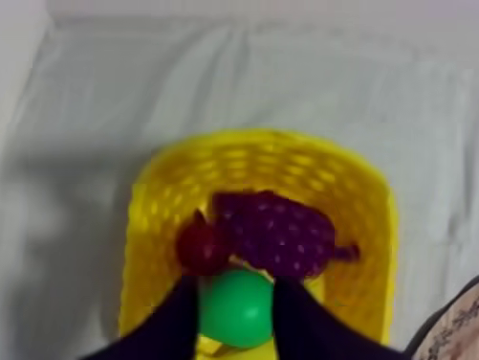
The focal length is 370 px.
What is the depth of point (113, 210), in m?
0.383
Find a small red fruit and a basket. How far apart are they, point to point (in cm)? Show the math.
Small red fruit: pixel (201, 248), depth ≈ 32.6 cm
Basket: pixel (357, 206), depth ≈ 30.1 cm
Offset in the image plane ≈ 13.9 cm
Depth offset = 32.6 - 30.1 = 2.5 cm
Distance = √(offset in the image plane² + depth offset²) = √(13.9² + 2.5²) = 14.1 cm
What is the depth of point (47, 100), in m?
0.412
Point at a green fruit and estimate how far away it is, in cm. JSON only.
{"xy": [236, 309], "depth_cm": 27.9}
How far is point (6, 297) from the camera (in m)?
0.367
